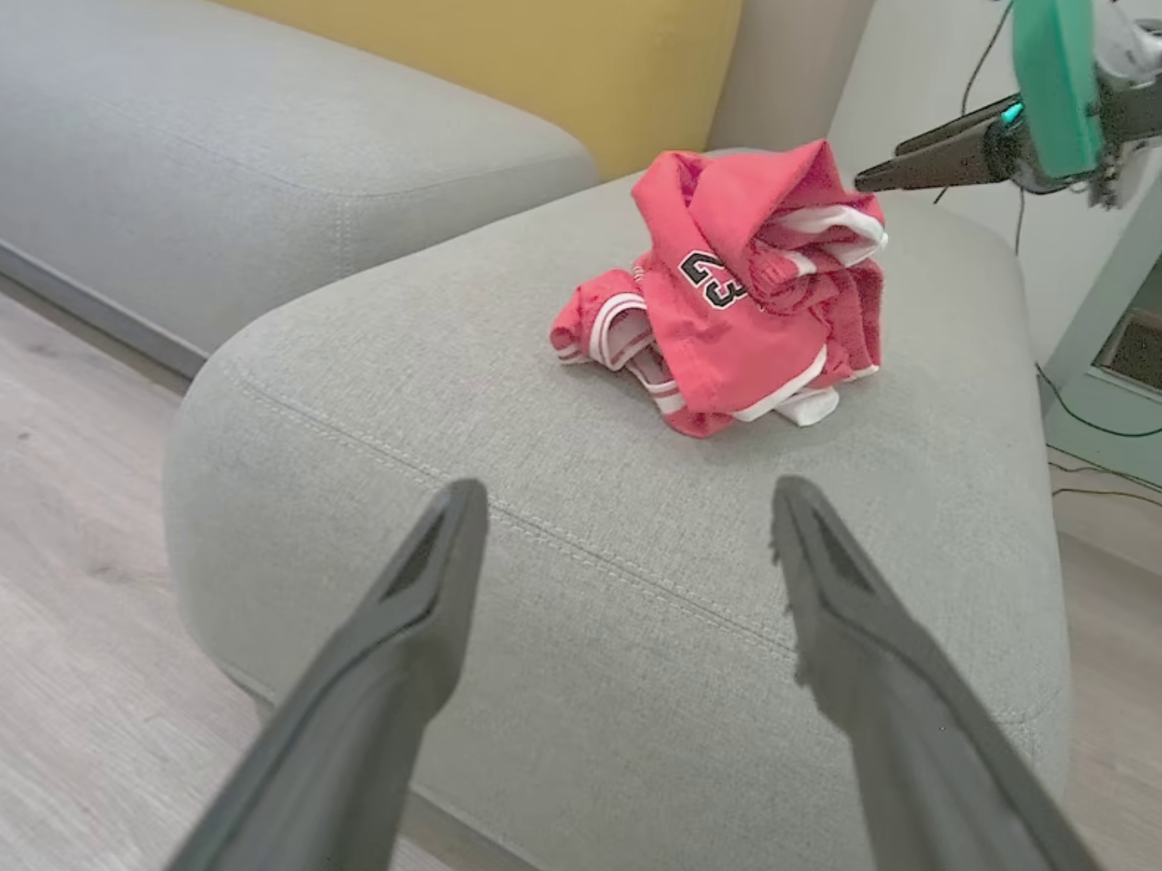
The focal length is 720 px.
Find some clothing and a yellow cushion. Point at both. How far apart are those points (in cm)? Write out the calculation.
Clothing: at (752, 283), depth ≈ 38.9 cm
Yellow cushion: at (564, 6), depth ≈ 108.3 cm
Gap in the image plane ≈ 57.2 cm
Depth gap = 108.3 − 38.9 = 69.4 cm
Total distance = √(gap in the image plane² + depth gap²) = √(57.2² + 69.4²) = 89.9 cm
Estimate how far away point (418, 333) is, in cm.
45.5
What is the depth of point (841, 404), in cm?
47.8
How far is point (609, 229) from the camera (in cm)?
66.3
